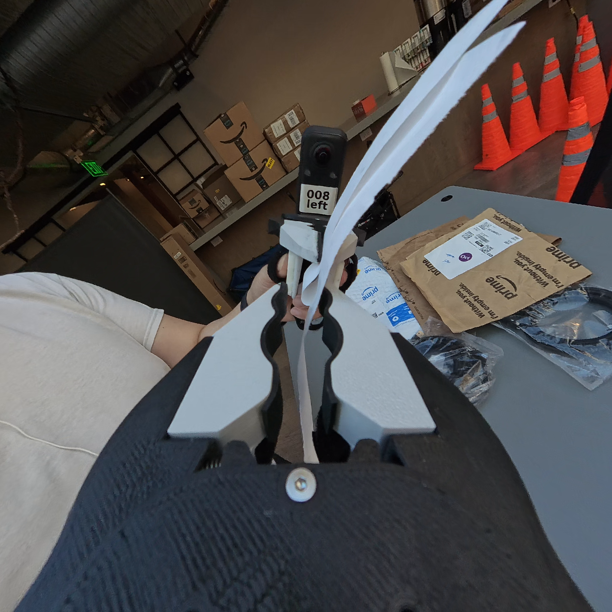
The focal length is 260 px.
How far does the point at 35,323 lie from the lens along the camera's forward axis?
12.92 inches

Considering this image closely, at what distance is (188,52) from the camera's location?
3291 mm

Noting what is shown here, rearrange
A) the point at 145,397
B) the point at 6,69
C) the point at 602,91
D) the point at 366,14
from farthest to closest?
the point at 366,14
the point at 602,91
the point at 6,69
the point at 145,397

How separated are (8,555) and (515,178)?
3.194 m

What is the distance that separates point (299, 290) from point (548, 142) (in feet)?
11.375

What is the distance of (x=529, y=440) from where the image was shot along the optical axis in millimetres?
335

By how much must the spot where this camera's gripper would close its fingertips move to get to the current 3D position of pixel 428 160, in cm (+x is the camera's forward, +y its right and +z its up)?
(250.6, 126.8, 149.4)

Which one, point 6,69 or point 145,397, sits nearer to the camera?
point 145,397

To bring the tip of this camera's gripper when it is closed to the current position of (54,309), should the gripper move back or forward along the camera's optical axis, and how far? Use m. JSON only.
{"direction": "forward", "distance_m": 0.200}

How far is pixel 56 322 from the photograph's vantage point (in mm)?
342

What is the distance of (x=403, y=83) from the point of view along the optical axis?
2.384 metres

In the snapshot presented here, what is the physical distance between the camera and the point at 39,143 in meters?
2.530

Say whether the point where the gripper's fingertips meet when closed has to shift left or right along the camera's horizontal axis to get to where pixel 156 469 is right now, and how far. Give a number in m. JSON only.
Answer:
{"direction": "left", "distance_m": 0.031}

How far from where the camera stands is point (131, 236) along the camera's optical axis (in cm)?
237.3

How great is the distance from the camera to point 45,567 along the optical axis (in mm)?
44

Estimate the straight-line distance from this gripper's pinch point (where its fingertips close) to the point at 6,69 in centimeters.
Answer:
306.3

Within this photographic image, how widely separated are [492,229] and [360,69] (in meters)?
4.792

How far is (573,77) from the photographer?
2.175 metres

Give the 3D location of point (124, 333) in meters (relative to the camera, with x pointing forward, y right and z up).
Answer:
(0.417, -0.294, -0.044)

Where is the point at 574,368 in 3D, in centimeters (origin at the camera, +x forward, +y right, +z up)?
(35.8, 37.4, -8.8)

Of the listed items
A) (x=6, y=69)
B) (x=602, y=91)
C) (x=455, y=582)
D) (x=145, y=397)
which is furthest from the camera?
(x=602, y=91)

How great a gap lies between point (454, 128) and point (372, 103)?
880 mm

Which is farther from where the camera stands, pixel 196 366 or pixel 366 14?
pixel 366 14

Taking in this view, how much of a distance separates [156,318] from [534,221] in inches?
32.85

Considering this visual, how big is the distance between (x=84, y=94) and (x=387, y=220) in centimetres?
301.6

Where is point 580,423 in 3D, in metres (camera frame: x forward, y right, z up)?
(0.319, 0.342, -0.147)

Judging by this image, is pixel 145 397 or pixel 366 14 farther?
pixel 366 14
